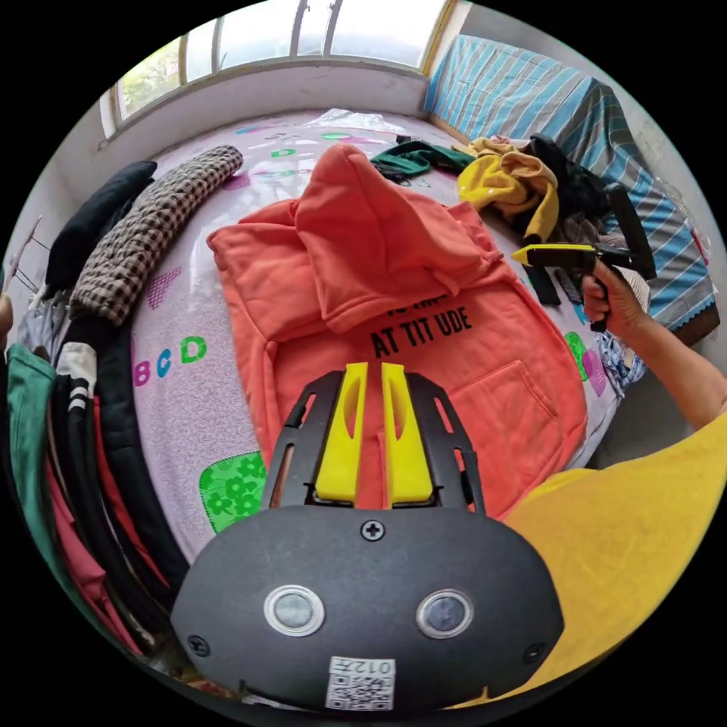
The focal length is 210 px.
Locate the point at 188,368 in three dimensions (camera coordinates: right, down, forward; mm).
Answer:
(-227, -1, 216)

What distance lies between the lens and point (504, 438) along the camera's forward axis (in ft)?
0.804

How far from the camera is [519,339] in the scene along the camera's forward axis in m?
0.312

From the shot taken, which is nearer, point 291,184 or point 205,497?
point 205,497

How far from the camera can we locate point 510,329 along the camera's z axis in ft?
1.035

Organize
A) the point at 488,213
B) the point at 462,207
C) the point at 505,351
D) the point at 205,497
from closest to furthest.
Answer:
the point at 205,497 < the point at 505,351 < the point at 462,207 < the point at 488,213

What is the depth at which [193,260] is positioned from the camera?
267 mm

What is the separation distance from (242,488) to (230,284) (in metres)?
0.257

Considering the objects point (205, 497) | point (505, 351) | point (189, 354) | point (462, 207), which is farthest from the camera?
point (462, 207)

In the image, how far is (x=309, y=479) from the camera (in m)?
0.064

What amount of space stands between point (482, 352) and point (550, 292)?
0.345 meters

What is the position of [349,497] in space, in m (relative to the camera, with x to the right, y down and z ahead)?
(-0.006, 0.041, 0.061)

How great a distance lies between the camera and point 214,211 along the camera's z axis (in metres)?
0.313

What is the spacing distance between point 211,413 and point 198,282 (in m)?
0.210

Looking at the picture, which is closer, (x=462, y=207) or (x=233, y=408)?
(x=233, y=408)

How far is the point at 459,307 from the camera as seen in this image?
30.6 cm

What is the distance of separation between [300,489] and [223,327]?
0.266m

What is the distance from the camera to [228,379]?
22.4cm

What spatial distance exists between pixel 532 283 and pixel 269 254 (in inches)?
21.70

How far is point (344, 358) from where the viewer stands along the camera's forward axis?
25.4 cm

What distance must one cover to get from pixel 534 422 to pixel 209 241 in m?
0.564

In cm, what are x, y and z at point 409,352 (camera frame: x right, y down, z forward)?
(5.5, -2.2, 27.1)

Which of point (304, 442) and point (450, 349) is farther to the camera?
point (450, 349)
